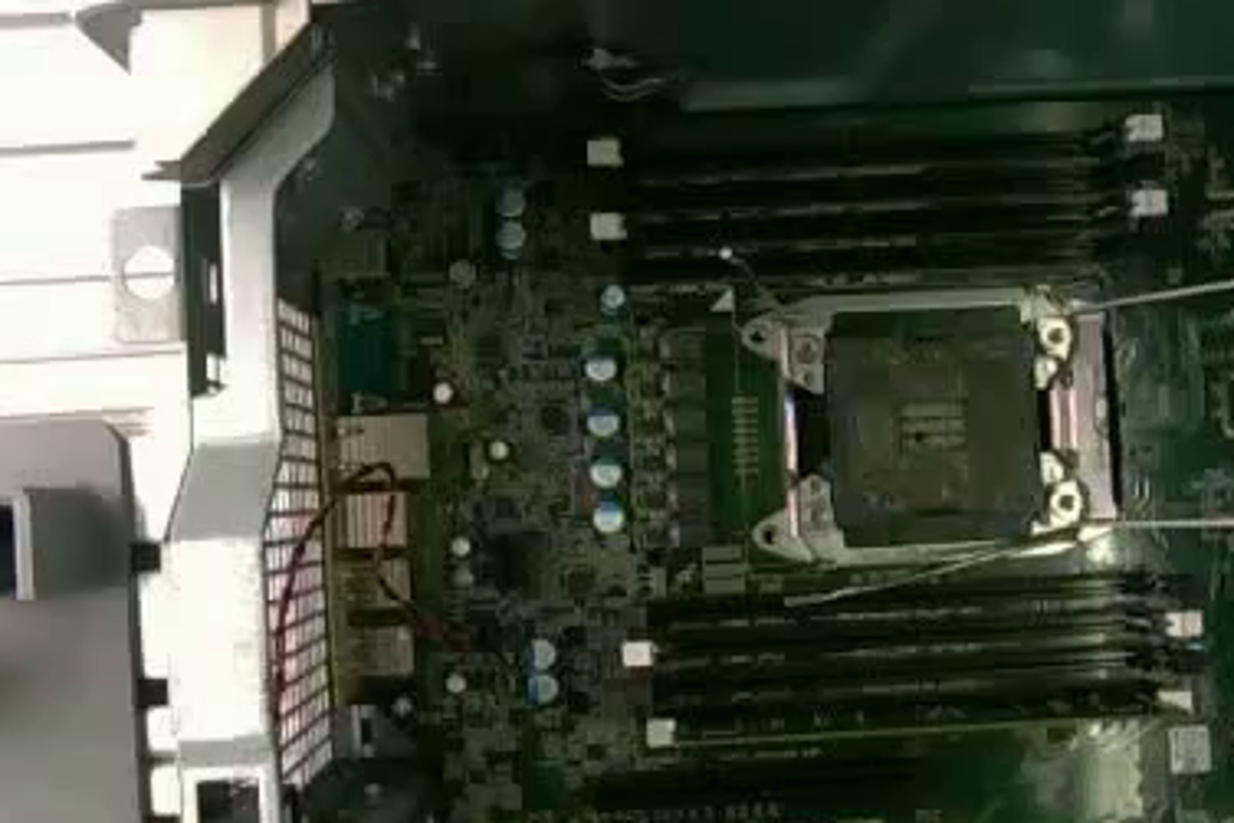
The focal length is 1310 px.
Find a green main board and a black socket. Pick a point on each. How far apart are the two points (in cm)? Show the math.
Green main board: at (566, 644), depth ≈ 36.1 cm
Black socket: at (920, 421), depth ≈ 36.3 cm
Difference in the image plane ≈ 11.6 cm
Depth difference = 36.3 - 36.1 = 0.2 cm
Distance = sqrt(difference in the image plane^2 + depth difference^2) = sqrt(11.6^2 + 0.2^2) = 11.6 cm
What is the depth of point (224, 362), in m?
0.23
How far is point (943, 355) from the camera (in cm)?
36.3
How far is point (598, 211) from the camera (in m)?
0.35
